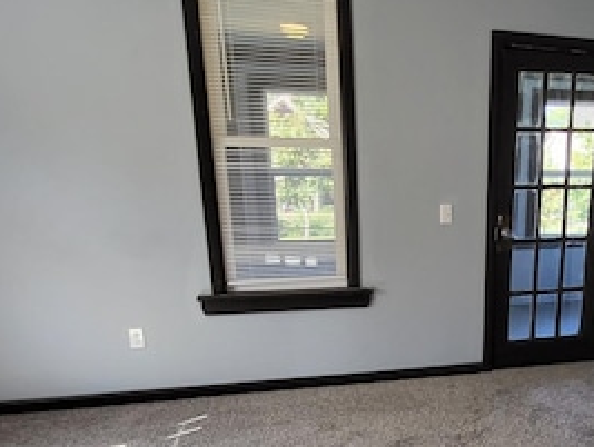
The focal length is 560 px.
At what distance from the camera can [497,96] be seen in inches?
128

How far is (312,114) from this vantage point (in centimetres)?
331

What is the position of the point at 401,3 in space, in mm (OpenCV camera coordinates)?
(621, -1184, 3214)

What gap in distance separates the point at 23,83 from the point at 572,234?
3.13 meters

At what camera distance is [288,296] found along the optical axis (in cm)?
338

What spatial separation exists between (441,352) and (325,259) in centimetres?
97

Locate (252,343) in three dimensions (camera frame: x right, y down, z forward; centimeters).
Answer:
(-22, 74, 348)

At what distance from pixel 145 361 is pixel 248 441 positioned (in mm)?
861

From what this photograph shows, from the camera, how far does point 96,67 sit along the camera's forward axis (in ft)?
10.8

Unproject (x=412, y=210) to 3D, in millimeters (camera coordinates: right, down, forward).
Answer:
(723, -73, 3345)

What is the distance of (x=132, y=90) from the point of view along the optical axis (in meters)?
3.28

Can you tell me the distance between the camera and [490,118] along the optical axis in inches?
129

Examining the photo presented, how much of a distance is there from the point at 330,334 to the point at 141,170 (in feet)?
4.43

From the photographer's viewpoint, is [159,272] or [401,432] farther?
[159,272]

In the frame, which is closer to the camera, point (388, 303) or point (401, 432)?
point (401, 432)

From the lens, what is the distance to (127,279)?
3.41 m

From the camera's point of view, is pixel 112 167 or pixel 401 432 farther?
pixel 112 167

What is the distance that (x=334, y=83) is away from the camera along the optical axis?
327 centimetres

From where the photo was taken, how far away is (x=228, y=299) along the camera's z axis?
11.1ft

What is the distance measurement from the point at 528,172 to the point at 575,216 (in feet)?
1.53

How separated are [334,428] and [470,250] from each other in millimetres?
1369
